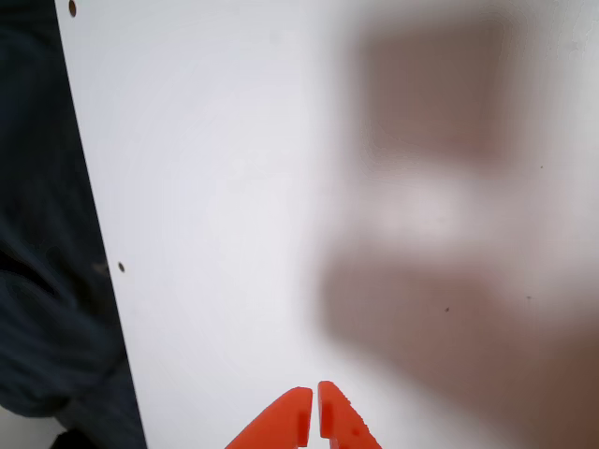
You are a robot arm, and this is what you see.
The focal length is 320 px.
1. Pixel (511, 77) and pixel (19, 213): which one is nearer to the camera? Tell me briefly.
I'd say pixel (511, 77).
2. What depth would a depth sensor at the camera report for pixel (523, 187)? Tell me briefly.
I'd say 2.8 inches.
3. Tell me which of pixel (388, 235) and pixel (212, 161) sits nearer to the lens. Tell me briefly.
Pixel (388, 235) is closer.
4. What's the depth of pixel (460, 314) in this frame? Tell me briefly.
It's about 3.4 inches away.
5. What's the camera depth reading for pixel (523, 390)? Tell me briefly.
3.3 inches, roughly.
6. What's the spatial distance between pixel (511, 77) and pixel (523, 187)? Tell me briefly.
About 0.9 inches, straight-line.
